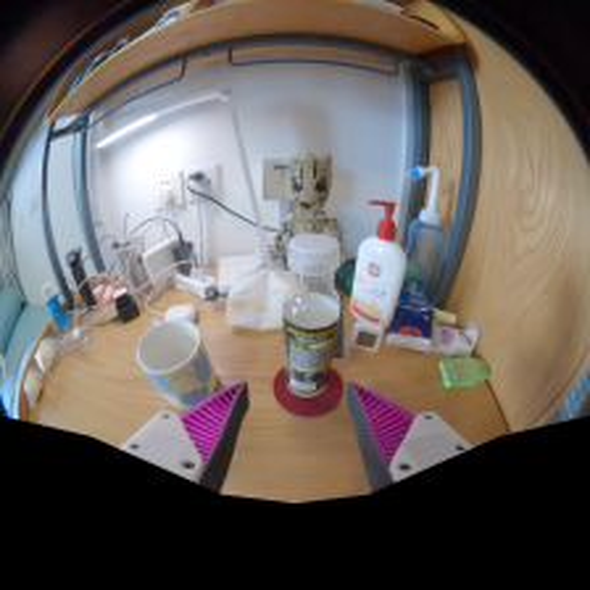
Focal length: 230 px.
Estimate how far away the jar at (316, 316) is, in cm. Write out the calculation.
Real size ≈ 5.0 cm
Edges: (283, 316), (338, 316)
Apparent size = 338 − 283 = 55 px
Depth = focal length × real size ÷ apparent size = 230 × 5.0 ÷ 55 = 20.9 cm
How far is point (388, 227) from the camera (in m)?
0.291
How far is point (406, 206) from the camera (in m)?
0.463
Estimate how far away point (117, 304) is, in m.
0.382
